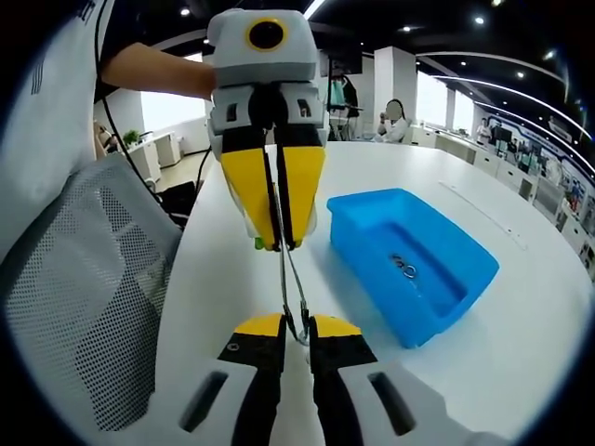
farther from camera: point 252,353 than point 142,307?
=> No
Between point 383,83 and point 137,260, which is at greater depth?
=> Point 383,83
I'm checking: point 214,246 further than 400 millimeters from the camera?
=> No
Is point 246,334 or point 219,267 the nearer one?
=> Point 246,334
